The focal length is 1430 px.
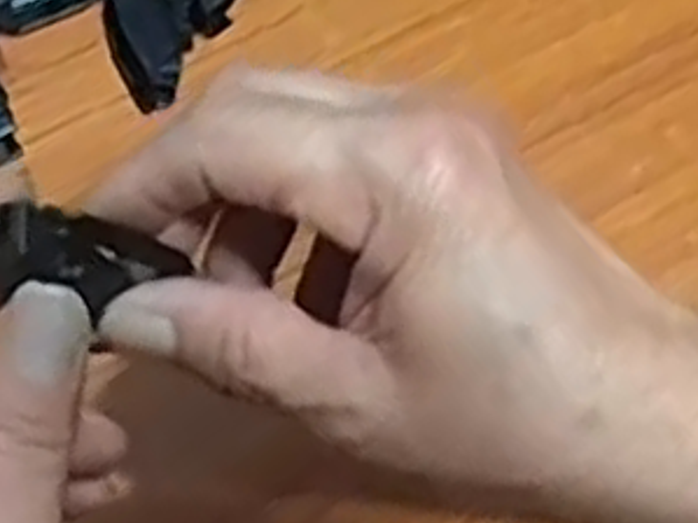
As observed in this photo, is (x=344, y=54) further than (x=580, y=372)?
Yes

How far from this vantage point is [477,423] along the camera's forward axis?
277 millimetres

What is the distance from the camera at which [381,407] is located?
28.0 cm

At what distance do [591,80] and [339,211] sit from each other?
21.2 cm

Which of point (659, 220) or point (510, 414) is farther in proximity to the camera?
point (659, 220)

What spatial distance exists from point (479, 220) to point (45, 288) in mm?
86

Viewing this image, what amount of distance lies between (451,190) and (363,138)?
2.0cm

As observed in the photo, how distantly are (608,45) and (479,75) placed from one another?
0.149 ft

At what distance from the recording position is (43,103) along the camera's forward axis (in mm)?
458

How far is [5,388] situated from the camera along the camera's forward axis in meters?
0.283

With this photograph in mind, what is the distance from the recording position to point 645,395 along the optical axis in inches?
11.01

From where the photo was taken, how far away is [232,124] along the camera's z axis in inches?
11.08

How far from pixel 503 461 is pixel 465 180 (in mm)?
55

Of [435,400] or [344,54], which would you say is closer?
[435,400]

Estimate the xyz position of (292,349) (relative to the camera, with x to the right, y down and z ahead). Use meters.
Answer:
(-0.011, 0.018, 0.292)

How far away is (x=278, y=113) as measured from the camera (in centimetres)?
28.1

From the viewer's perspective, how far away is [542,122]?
0.460m

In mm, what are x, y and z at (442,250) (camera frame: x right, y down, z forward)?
(18, -2, 270)

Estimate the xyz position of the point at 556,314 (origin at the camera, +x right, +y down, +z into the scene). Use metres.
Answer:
(0.039, 0.010, 0.274)

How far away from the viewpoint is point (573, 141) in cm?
45.6

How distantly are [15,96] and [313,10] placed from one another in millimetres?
102
